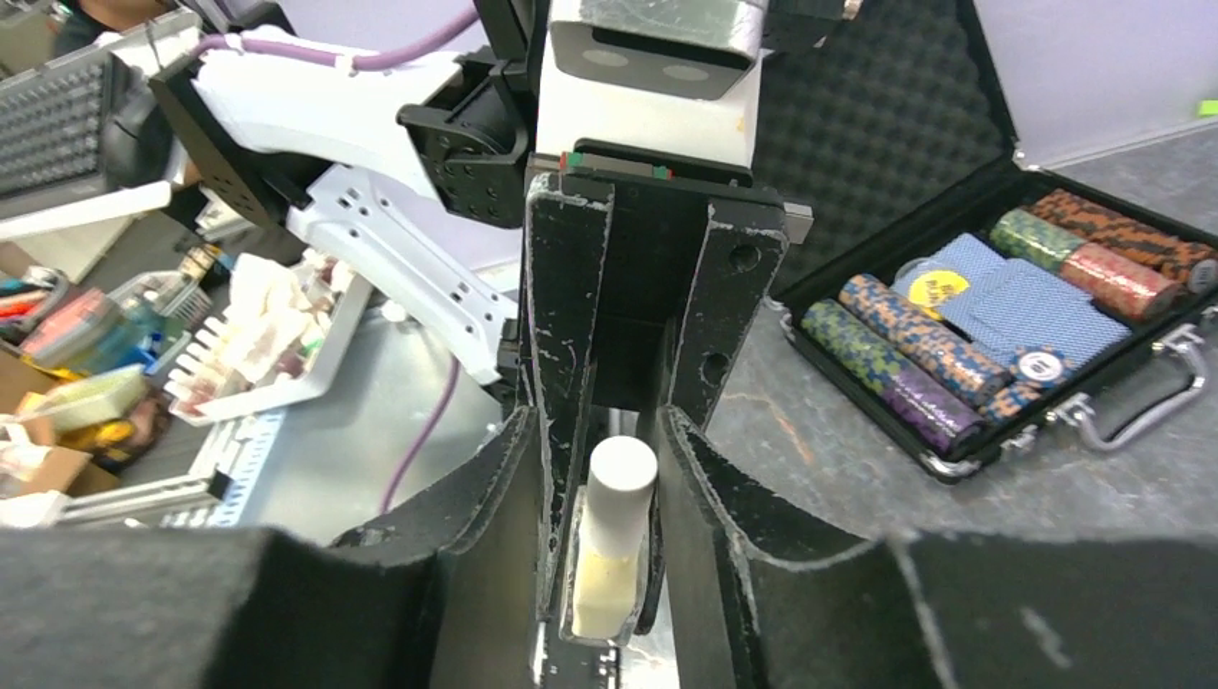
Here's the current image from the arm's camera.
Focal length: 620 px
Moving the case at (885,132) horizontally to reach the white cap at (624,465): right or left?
left

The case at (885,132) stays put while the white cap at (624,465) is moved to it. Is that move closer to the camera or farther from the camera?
farther

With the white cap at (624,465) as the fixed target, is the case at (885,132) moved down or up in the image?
down

